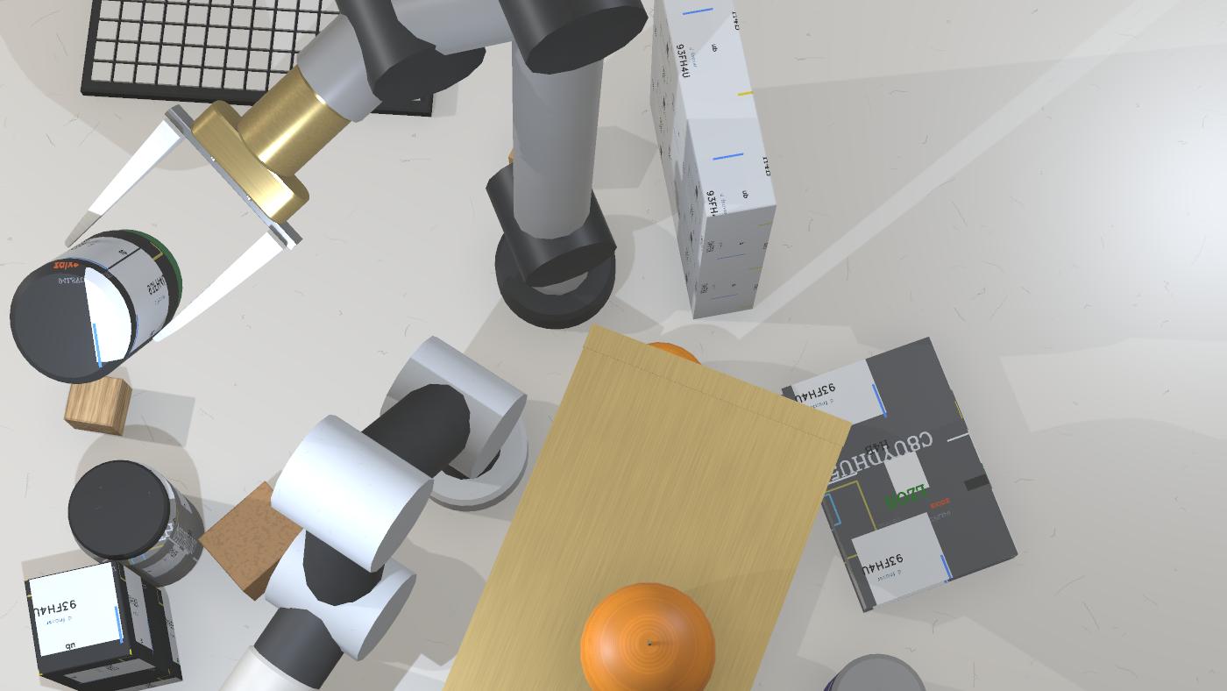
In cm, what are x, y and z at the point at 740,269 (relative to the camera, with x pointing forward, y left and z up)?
(169.3, -9.9, 5.9)

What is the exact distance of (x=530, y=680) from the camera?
1344mm

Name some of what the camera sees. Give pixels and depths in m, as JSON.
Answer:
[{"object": "cube", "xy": [99, 406], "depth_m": 1.757}]

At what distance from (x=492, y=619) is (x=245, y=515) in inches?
16.60

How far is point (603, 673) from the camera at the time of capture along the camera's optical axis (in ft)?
4.206

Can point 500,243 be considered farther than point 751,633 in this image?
Yes

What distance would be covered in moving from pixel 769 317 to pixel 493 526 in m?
0.289

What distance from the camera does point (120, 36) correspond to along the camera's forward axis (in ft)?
6.108

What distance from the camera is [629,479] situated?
54.17 inches

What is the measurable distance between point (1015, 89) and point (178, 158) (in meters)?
0.721

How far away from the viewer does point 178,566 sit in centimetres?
172.1

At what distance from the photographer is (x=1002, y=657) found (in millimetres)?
1747

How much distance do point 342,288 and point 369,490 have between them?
0.414 meters

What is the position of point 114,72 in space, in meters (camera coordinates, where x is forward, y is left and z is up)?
(1.857, 0.428, 0.234)

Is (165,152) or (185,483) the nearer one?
(165,152)

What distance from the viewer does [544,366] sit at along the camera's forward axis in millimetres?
1807

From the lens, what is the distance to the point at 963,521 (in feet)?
5.734

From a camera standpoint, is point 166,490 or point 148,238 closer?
point 148,238
